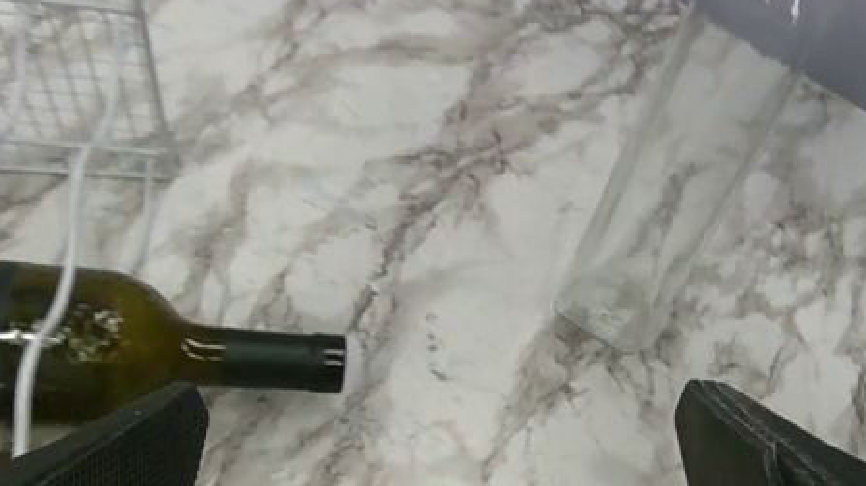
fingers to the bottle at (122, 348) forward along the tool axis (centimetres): 13
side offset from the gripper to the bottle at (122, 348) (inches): left by 6
